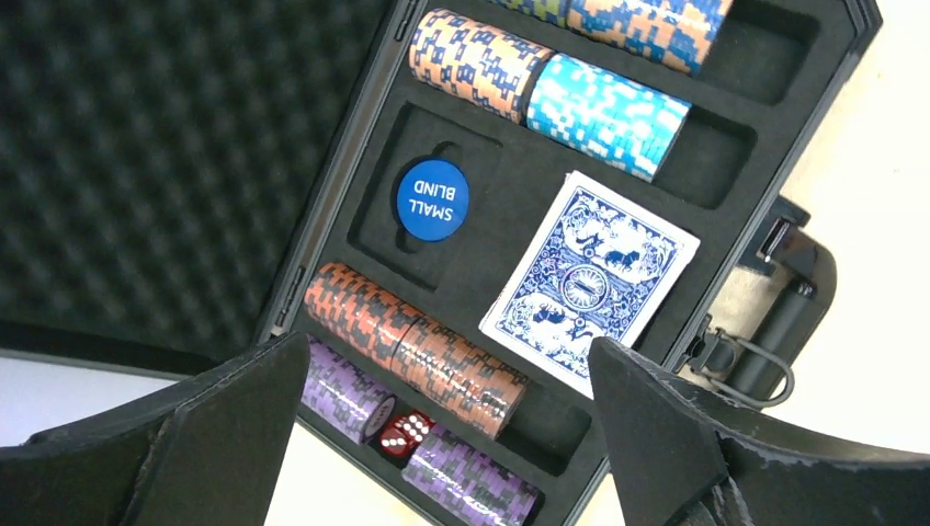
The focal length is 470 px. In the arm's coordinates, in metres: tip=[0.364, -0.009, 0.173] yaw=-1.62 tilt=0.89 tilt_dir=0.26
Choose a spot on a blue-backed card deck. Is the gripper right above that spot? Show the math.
Blue-backed card deck: pixel (609, 254)
Going straight down, the gripper lands at: (519, 314)
Offset right in the image: about 0.042 m
Offset up in the image: about 0.030 m
Image right, in the arm's axes = (cos(yaw), sin(yaw)) = (cos(-1.62), sin(-1.62)) = (-0.049, -0.999)
Image up, in the arm's axes = (-sin(yaw), cos(yaw)) = (0.999, -0.049)
Move = offset right * image right + offset up * image up = 0.042 * (-0.049, -0.999) + 0.030 * (0.999, -0.049) = (0.028, -0.043) m
Goal = tip + move = (0.364, -0.009) + (0.028, -0.043) = (0.392, -0.052) m
Length of the move = sqrt(0.028^2 + (-0.043)^2) = 0.051 m
Lined up (within 0.02 m)? 0.051 >= 0.02, so no
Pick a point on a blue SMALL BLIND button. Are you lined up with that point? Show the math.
Blue SMALL BLIND button: pixel (434, 185)
Going straight down, the gripper lands at: (519, 314)
Offset right in the image: about -0.062 m
Offset up in the image: about 0.071 m
Image right, in the arm's axes = (cos(yaw), sin(yaw)) = (cos(-1.62), sin(-1.62)) = (-0.049, -0.999)
Image up, in the arm's axes = (-sin(yaw), cos(yaw)) = (0.999, -0.049)
Move = offset right * image right + offset up * image up = -0.062 * (-0.049, -0.999) + 0.071 * (0.999, -0.049) = (0.074, 0.058) m
Goal = tip + move = (0.364, -0.009) + (0.074, 0.058) = (0.438, 0.049) m
Length of the move = sqrt(0.074^2 + 0.058^2) = 0.094 m
Lined up (within 0.02 m)? 0.094 >= 0.02, so no
